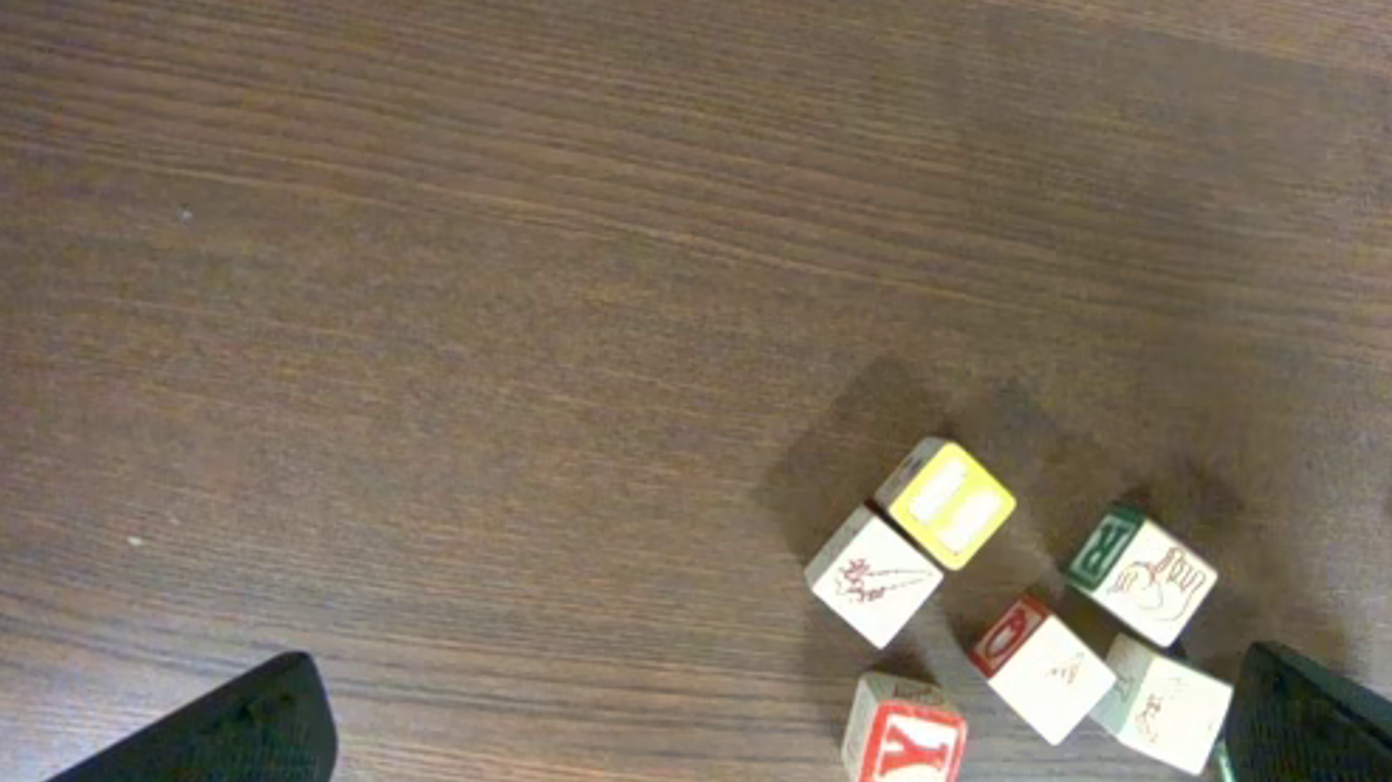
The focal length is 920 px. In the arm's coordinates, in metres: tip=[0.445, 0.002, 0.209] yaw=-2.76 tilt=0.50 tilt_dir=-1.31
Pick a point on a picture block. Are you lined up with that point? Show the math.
Picture block: pixel (944, 501)
Spot straight below the gripper: (742, 502)
Error right in the picture: about 0.062 m
Error up in the picture: about 0.004 m
Picture right, in the arm's axes = (cos(yaw), sin(yaw)) = (cos(-2.76), sin(-2.76)) = (-0.928, -0.372)
Picture up, in the arm's axes = (-sin(yaw), cos(yaw)) = (0.372, -0.928)
Move = error right * picture right + error up * picture up = 0.062 * (-0.928, -0.372) + 0.004 * (0.372, -0.928) = (-0.056, -0.027) m
Target = tip + move = (0.445, 0.002) + (-0.056, -0.027) = (0.389, -0.025) m
Distance to move = sqrt((-0.056)^2 + (-0.027)^2) = 0.062 m
Lined up (within 0.02 m)? 0.062 >= 0.02, so no
